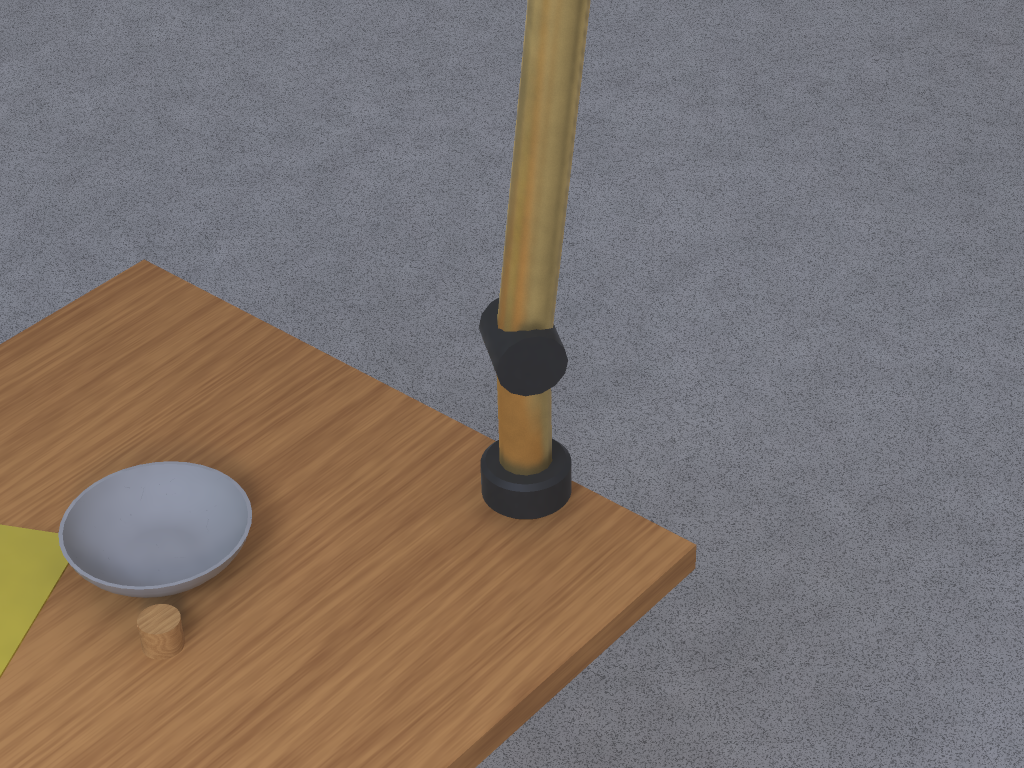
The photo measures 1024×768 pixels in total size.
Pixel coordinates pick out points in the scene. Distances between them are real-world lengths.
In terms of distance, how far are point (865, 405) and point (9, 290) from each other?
4.062 feet

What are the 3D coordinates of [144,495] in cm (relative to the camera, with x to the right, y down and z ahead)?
(-27.8, 8.4, 154.3)

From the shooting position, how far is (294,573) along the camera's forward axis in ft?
4.90

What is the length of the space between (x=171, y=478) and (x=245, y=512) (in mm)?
78

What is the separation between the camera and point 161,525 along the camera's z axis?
153.4cm

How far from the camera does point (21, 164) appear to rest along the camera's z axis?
3245mm

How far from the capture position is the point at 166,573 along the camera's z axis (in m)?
1.49

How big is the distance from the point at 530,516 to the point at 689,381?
1.25 metres

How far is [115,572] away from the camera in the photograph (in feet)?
4.90

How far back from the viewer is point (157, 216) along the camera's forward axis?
122.63 inches

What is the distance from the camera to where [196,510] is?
153.8 cm

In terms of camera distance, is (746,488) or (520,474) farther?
(746,488)

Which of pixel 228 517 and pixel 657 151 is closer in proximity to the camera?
pixel 228 517

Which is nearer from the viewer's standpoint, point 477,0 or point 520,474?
point 520,474

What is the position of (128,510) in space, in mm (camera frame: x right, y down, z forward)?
(-289, 95, 1537)

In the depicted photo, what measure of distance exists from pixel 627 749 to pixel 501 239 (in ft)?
3.36

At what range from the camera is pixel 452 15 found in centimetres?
361.2
